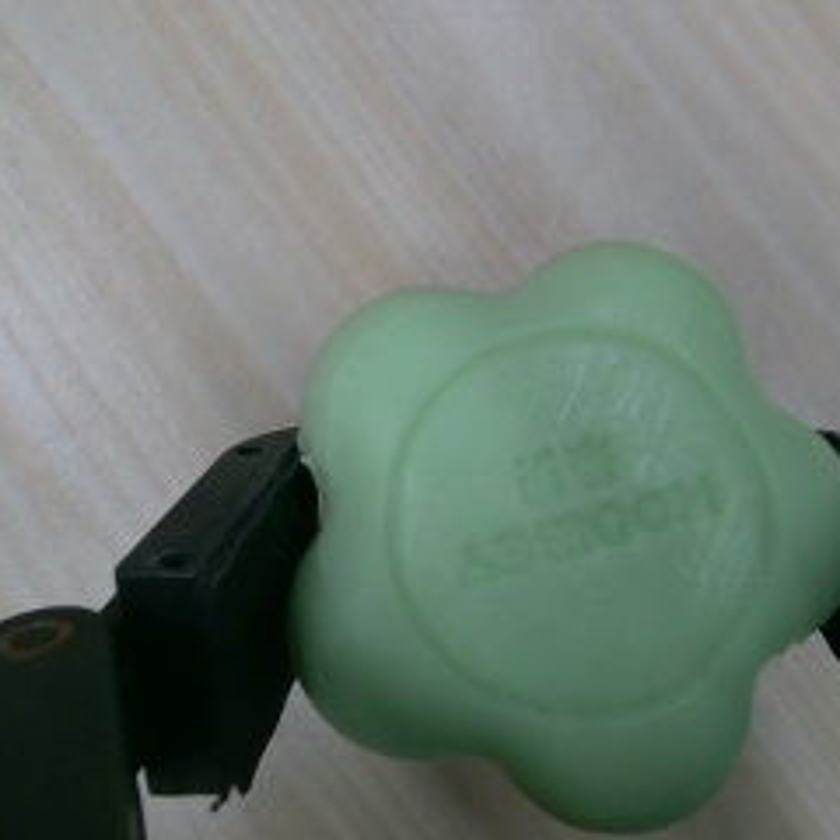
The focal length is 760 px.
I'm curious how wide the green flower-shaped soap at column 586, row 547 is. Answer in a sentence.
The breadth of the green flower-shaped soap at column 586, row 547 is about 5.7 cm.

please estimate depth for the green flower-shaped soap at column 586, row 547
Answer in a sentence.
Seen from the camera, the green flower-shaped soap at column 586, row 547 lies at a depth of 7.0 cm.

